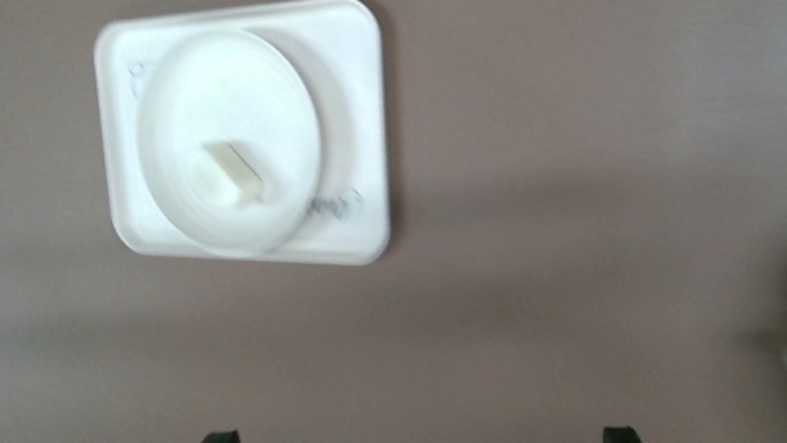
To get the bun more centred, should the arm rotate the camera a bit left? yes
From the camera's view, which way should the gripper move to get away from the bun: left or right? right
